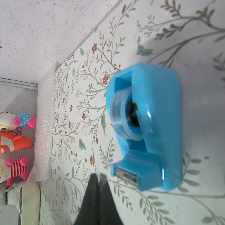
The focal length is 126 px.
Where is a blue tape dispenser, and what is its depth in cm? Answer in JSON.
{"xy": [158, 136], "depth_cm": 9.3}
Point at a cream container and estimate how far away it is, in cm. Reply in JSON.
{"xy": [30, 202], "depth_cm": 53.4}
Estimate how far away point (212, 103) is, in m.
0.092
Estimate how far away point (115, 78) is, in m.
0.120
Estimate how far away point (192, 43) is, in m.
0.105
